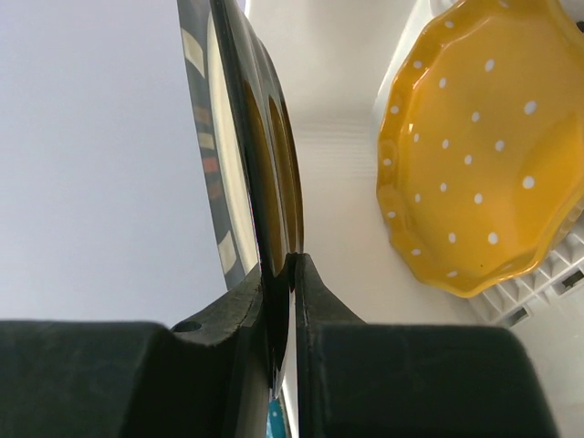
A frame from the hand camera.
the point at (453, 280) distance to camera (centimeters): 24.7
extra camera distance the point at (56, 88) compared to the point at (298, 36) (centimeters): 5.6
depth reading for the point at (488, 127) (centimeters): 21.7
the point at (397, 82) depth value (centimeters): 28.6
